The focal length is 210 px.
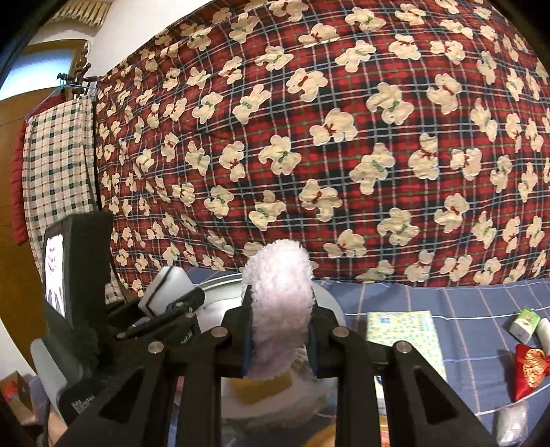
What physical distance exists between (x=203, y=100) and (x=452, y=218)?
0.545 meters

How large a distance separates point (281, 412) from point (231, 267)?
1.404 feet

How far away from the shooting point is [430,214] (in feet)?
0.967

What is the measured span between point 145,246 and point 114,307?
0.581 metres

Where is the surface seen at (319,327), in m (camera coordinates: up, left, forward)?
(-0.038, -0.018, 0.082)

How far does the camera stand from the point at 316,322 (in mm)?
86

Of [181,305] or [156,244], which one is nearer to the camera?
[181,305]

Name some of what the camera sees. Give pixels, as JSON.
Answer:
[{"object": "checked garment", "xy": [55, 165]}]

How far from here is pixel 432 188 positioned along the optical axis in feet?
0.905

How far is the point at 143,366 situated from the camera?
0.170 feet

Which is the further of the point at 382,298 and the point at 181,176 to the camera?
the point at 181,176

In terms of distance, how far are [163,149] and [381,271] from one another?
57.6cm

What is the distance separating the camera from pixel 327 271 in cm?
41.2

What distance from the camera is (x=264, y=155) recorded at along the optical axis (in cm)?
35.5

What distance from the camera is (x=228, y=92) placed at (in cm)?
34.5

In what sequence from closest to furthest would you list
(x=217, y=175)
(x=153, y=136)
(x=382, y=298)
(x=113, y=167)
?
(x=382, y=298) → (x=217, y=175) → (x=153, y=136) → (x=113, y=167)

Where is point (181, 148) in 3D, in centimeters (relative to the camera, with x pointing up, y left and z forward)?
(20.4, 22.2, 42.2)

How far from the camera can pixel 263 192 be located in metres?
0.385
